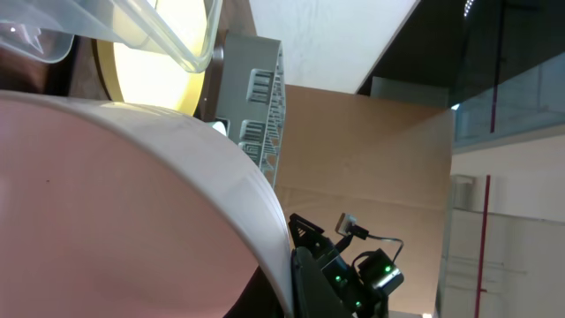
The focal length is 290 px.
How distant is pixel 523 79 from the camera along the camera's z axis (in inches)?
87.52

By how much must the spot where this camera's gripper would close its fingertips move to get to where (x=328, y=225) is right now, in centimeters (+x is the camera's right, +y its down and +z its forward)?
(17.2, 22.4, 102.2)

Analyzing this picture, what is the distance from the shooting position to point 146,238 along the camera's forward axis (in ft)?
0.398

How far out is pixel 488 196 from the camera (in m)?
2.753

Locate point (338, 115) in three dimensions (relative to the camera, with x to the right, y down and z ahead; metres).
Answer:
(0.215, -0.177, 1.151)

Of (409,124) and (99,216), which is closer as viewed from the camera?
(99,216)

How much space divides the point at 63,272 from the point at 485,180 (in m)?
3.355

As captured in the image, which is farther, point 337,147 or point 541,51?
point 541,51

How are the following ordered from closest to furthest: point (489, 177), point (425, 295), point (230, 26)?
point (230, 26) < point (425, 295) < point (489, 177)

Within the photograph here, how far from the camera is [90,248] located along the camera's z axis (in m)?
0.119

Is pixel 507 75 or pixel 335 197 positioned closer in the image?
pixel 335 197

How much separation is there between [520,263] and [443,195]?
2131mm

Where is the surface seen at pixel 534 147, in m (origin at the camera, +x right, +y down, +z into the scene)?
(1.956, -0.098, 2.222)

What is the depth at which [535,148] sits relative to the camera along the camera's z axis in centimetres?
221.8

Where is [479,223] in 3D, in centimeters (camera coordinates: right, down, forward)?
(196.9, 64.1, 287.1)

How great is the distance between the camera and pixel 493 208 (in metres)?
2.720

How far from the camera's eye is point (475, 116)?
2750mm

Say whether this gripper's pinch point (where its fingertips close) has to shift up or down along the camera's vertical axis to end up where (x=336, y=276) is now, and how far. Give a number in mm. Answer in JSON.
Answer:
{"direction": "down", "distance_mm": 180}

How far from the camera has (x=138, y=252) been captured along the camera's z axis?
12.3cm

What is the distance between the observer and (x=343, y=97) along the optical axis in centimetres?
115.9

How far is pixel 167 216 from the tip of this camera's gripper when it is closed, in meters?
0.053

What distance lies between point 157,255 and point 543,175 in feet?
9.570

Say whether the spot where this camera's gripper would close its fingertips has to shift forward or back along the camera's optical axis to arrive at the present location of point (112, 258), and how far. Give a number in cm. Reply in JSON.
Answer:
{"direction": "forward", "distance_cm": 2.7}

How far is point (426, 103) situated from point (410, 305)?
32.82 inches

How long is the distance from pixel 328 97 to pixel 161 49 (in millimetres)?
1067

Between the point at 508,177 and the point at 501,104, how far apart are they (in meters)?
0.638

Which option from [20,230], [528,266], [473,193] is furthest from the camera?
[473,193]
